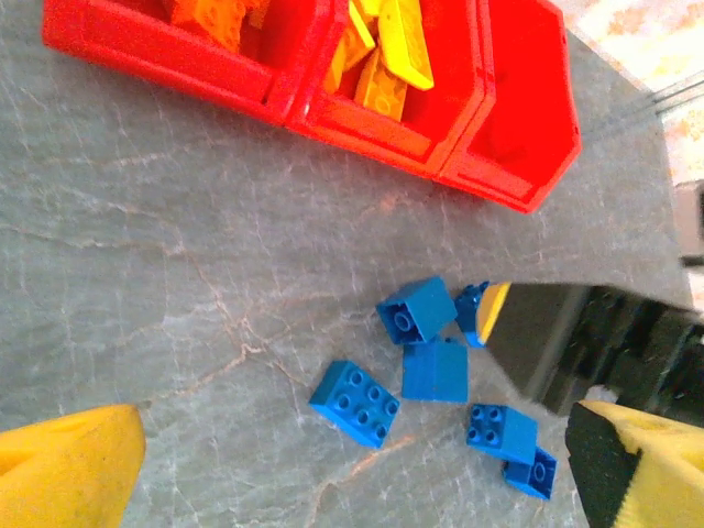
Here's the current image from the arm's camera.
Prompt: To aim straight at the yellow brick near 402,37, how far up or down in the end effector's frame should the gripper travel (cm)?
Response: 8.4 up

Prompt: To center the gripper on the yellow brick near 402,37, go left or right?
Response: right

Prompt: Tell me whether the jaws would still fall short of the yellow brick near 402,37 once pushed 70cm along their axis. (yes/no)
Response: no

